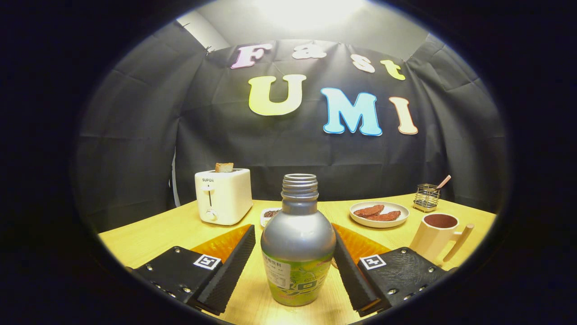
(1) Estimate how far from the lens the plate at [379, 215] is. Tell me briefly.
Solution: Estimated at 34.2 centimetres.
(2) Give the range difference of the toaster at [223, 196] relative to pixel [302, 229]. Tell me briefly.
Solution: About 22.8 centimetres.
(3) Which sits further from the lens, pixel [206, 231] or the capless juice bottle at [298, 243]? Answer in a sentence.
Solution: Pixel [206, 231] is further.
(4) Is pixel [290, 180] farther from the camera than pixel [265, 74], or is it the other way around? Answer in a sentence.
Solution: I'd go with pixel [265, 74].
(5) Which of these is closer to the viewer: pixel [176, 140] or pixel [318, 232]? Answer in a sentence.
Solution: Pixel [318, 232] sits closer.
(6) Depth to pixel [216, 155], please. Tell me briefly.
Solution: Somewhere near 65.7 centimetres.
